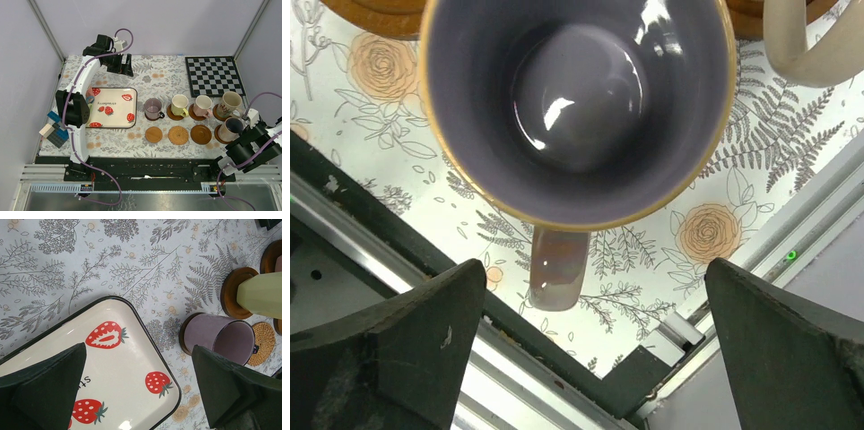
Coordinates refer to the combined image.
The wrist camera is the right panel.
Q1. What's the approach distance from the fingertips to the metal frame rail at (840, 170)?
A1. That'd be 110 mm.

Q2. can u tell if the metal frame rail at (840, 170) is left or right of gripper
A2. Looks like right.

